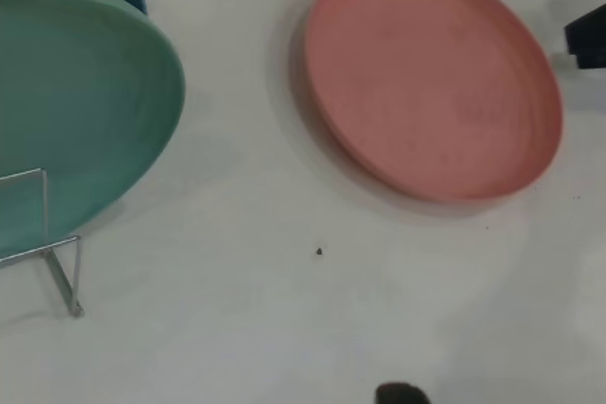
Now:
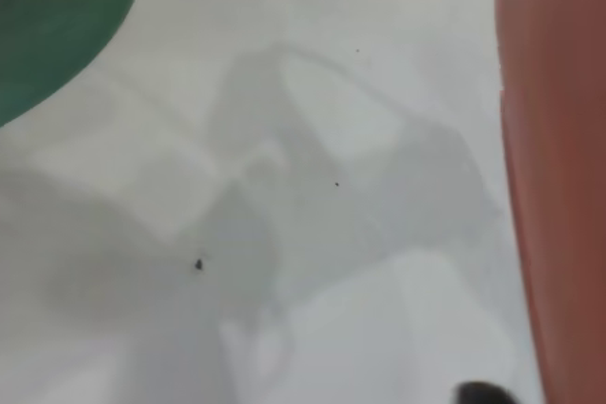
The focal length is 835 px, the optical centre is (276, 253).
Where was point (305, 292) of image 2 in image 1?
[412, 268]
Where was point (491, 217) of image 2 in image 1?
[596, 188]
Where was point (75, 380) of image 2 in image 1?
[235, 343]
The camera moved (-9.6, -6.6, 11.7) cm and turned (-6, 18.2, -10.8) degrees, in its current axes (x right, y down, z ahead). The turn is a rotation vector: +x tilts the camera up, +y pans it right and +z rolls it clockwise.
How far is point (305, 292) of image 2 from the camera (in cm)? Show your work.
Same point in image 1: (412, 268)
Lens distortion: small
Corrected for the turn = (412, 268) rotated by (6, -18.2, 10.8) degrees = (149, 180)
Disparity in x = 149 − 305 = -156 px
Pixels from centre = 149 − 276 = -127 px
Depth = (focal length × move right − pixels from centre × move ahead) / disparity = (835 × (-9.6) − (-127) × 11.7) / (-156) = (-8016 − (-1485.9)) / (-156) = -6530.1 / (-156) = 41.9 cm
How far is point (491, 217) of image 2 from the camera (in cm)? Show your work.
Same point in image 1: (596, 188)
Lens distortion: small
Corrected for the turn = (596, 188) rotated by (6, -18.2, 10.8) degrees = (333, 140)
Disparity in x = 333 − 491 = -158 px
Pixels from centre = 333 − 276 = 57 px
Depth = (focal length × move right − pixels from centre × move ahead) / disparity = (835 × (-9.6) − 57 × 11.7) / (-158) = (-8016 − 666.9) / (-158) = -8682.9 / (-158) = 55.0 cm
